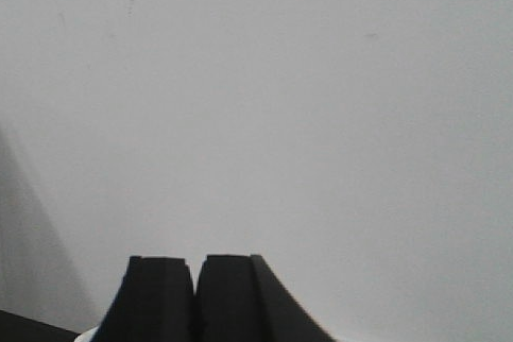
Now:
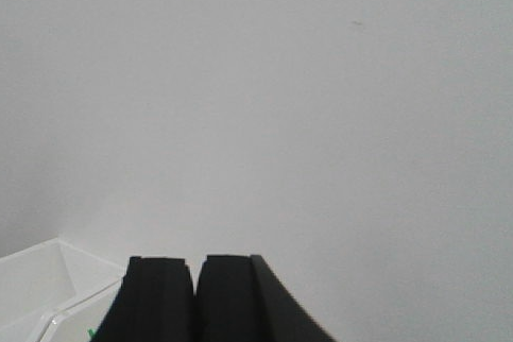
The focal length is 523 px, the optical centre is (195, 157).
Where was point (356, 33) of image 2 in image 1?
[372, 42]
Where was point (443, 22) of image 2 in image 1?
[450, 11]
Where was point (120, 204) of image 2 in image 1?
[201, 249]
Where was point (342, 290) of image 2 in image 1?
[427, 287]
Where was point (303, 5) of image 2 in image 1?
[318, 31]
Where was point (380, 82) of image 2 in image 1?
[407, 80]
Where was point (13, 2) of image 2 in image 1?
[75, 95]
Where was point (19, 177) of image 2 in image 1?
[110, 245]
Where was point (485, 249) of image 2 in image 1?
out of view
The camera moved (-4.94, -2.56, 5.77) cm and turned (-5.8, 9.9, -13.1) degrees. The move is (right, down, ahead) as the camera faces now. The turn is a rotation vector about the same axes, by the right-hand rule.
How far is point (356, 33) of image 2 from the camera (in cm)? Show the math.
Match in image 1: (372, 42)
Lens distortion: small
Without the rotation = (372, 42) rotated by (5.8, -9.9, 13.1) degrees = (306, 25)
Parallax in x = 306 - 356 = -50 px
Pixels from centre = 306 - 195 = 111 px
Depth = (focal length · move right - pixels from centre · move ahead) / parallax = (523 · (-4.94) - 111 · 5.77) / (-50) = (-2583.62 - 640.47) / (-50) = -3224.09 / (-50) = 64.5 cm
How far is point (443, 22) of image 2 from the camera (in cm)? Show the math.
Match in image 1: (450, 11)
Lens distortion: small
Without the rotation = (450, 11) rotated by (5.8, -9.9, 13.1) degrees = (382, 15)
Parallax in x = 382 - 443 = -61 px
Pixels from centre = 382 - 195 = 187 px
Depth = (focal length · move right - pixels from centre · move ahead) / parallax = (523 · (-4.94) - 187 · 5.77) / (-61) = (-2583.62 - 1078.99) / (-61) = -3662.61 / (-61) = 60.0 cm
